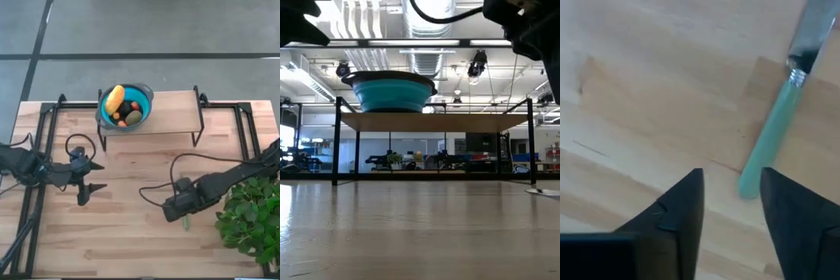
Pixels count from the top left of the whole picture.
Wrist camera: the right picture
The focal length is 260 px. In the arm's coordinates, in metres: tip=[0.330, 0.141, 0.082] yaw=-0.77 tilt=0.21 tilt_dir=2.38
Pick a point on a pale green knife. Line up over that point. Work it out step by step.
Pale green knife: pixel (772, 136)
Going straight down, the gripper lands at: (751, 122)
Gap right in the picture ≈ 0.015 m
Gap up in the picture ≈ -0.007 m
Picture right, in the arm's axes = (cos(yaw), sin(yaw)) = (cos(-0.77), sin(-0.77)) = (0.718, -0.696)
Picture up, in the arm's axes = (-sin(yaw), cos(yaw)) = (0.696, 0.718)
Move = gap right × picture right + gap up × picture up = 0.015 × (0.718, -0.696) + (-0.007) × (0.696, 0.718) = (0.006, -0.015) m
Target = tip + move = (0.330, 0.141) + (0.006, -0.015) = (0.336, 0.126) m
Distance to move = √(0.006² + (-0.015)²) = 0.016 m
Already lined up (within 0.02 m)? 0.016 < 0.02, so yes
